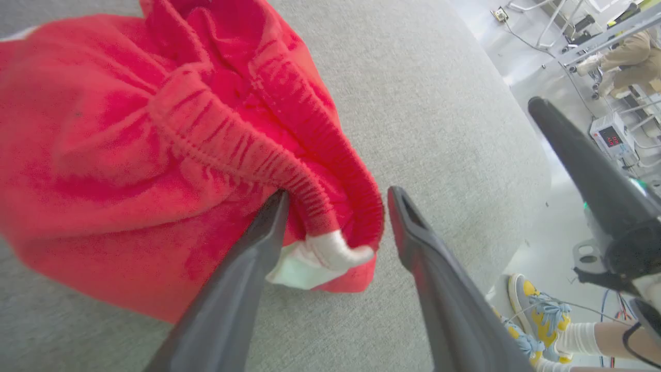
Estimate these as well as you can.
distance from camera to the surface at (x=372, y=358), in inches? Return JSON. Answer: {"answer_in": 6.3}
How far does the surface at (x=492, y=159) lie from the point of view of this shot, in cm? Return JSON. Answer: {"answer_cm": 31.6}
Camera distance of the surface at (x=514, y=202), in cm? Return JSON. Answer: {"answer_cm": 31.1}
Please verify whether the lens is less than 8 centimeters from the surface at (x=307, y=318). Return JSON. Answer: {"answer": false}
